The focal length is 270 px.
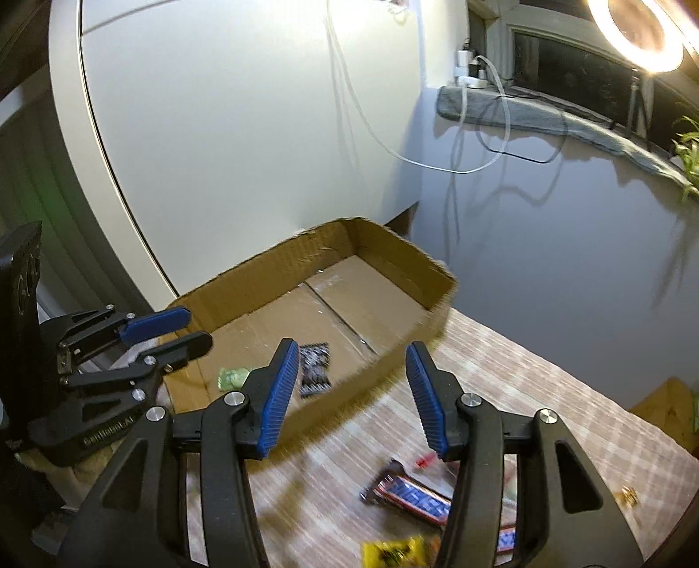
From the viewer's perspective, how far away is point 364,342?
26.3 centimetres

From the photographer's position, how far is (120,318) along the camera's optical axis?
0.474ft

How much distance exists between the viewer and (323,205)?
0.473 m

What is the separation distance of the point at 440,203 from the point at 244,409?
28.07 inches

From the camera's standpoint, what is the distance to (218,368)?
0.829ft

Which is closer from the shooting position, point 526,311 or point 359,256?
point 359,256

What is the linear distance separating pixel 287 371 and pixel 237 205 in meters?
0.316

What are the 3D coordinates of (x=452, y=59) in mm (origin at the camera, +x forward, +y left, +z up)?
(515, -281, 605)

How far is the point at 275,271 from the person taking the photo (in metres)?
0.306

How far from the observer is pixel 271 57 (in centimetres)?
26.0

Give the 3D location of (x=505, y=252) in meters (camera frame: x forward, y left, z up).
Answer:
(0.612, -0.395, 0.078)

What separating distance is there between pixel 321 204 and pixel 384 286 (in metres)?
0.228

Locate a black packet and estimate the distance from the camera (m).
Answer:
[315,369], 0.239 m

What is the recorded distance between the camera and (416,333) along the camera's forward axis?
0.210m

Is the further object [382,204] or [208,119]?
[382,204]

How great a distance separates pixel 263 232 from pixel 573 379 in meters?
0.455

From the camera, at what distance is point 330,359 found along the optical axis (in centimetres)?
25.4

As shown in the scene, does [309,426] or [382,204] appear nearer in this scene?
[309,426]
